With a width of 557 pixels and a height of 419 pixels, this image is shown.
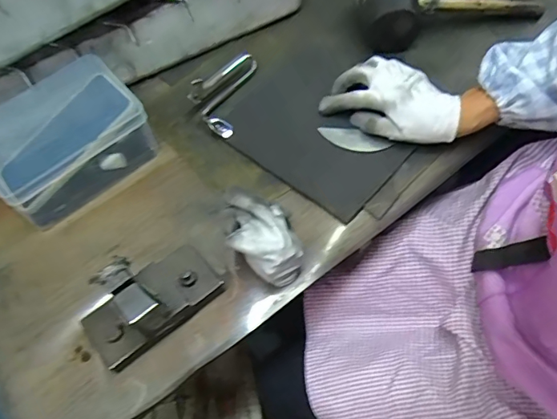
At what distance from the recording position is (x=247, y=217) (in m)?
0.450

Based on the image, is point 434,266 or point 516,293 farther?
point 434,266

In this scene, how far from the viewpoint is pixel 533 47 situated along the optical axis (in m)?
0.494

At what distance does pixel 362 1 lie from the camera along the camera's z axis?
2.128 ft

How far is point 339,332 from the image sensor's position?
0.587 metres

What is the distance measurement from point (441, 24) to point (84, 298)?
56.3 centimetres

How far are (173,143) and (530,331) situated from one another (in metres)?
0.443

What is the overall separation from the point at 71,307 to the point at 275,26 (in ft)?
1.557

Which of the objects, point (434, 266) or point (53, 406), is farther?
point (434, 266)

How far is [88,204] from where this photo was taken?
55.1 cm

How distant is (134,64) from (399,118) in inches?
13.72

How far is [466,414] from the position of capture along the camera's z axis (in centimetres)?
46.7

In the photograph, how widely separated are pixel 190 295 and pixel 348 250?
0.174 meters

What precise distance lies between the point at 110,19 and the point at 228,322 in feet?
1.236

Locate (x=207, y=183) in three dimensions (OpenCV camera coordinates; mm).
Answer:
(-84, -29, 554)

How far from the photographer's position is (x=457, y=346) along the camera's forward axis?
0.521 meters

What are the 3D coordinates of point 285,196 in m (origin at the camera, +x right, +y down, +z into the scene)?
(0.007, -0.014, 0.535)

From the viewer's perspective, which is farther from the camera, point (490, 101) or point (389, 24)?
point (389, 24)

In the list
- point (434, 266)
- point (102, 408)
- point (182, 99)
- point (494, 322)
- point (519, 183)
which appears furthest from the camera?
point (182, 99)

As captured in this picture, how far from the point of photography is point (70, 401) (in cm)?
42.6

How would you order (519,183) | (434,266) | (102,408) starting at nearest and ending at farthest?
(102,408)
(519,183)
(434,266)

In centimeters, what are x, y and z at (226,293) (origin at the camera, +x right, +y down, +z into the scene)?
(-5.3, 8.6, 47.6)

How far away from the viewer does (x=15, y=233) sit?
0.544 metres
